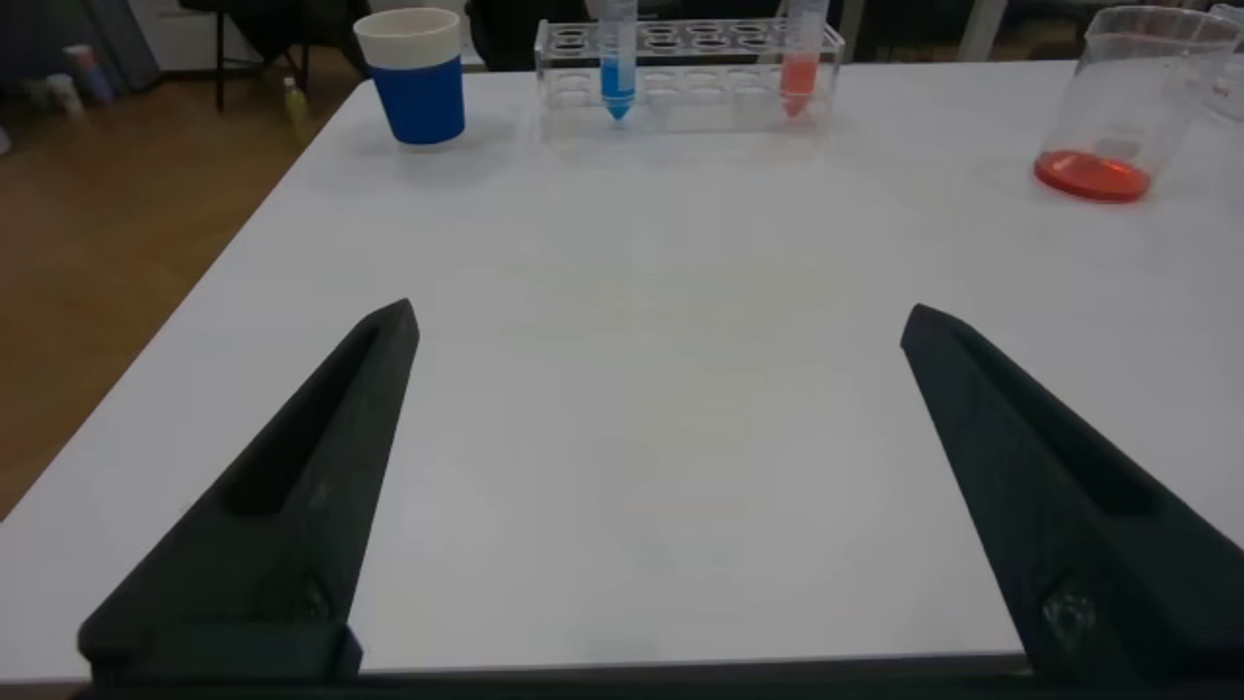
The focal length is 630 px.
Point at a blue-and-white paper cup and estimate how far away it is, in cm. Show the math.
Location: (409, 37)
Opposite edges: (374, 78), (461, 74)
Size in pixels = sqrt((461 - 374)^2 + (78 - 74)^2) = 87 px
True size ≈ 6.4 cm
Distance from the camera = focal length * true size / size in pixels = 630 * 6.4 / 87 = 46.3 cm
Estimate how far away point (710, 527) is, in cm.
25.0
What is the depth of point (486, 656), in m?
0.21
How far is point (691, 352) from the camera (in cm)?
32.5
